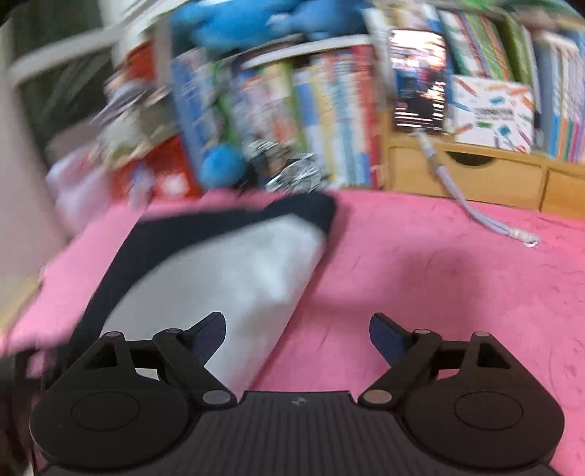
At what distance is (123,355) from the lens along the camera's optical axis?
0.214 ft

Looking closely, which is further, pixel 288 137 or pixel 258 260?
pixel 288 137

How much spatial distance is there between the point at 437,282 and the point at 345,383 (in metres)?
0.12

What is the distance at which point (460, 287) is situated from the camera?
208 mm

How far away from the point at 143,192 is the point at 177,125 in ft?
0.68

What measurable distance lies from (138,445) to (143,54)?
2.014 ft

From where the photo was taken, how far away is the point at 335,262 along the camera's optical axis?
267 mm

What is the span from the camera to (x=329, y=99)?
1.228ft

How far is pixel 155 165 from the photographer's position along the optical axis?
0.52m

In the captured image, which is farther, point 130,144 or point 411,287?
point 130,144

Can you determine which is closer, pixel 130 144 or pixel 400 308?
pixel 400 308

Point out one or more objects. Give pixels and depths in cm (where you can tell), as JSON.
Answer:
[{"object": "phone", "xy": [420, 91], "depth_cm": 30.1}, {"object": "cable", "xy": [475, 212]}]

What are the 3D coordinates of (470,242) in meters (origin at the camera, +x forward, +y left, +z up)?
(0.246, -0.181, 0.012)

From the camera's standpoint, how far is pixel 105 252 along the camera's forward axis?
399 mm

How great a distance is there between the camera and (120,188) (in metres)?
0.62

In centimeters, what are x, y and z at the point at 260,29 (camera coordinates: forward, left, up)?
(31.3, 5.8, 34.4)

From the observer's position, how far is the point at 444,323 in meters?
0.19

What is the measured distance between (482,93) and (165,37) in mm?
503
